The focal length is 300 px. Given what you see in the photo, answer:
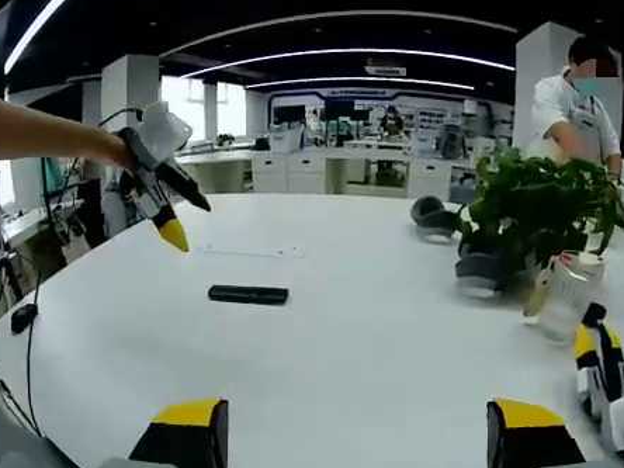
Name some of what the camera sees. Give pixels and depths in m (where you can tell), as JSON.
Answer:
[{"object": "potted plant", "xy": [538, 214], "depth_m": 0.415}, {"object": "outstretched bare forearm", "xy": [10, 132]}]

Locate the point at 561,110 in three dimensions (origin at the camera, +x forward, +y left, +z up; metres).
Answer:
(0.744, -0.885, 0.510)

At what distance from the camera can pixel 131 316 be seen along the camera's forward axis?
0.466 metres

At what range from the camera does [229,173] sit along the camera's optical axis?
3071 millimetres

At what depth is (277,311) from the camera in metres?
0.473

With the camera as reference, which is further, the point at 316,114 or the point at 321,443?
the point at 316,114

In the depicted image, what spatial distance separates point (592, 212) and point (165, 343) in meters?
0.804

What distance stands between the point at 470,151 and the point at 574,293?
2.494 m

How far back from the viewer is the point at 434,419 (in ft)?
0.838

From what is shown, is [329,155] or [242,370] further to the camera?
[329,155]

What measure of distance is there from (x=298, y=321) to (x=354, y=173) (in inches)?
117.98

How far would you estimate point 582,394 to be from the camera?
7.71 inches

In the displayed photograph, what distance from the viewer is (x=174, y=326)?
0.441 m

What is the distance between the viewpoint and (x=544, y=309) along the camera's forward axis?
346 mm

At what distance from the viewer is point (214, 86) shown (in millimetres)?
4047

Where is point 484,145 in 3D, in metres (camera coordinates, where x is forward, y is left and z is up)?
(2.244, -1.481, 0.840)

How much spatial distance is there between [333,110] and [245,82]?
1.624 m

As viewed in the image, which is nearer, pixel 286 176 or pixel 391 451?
pixel 391 451
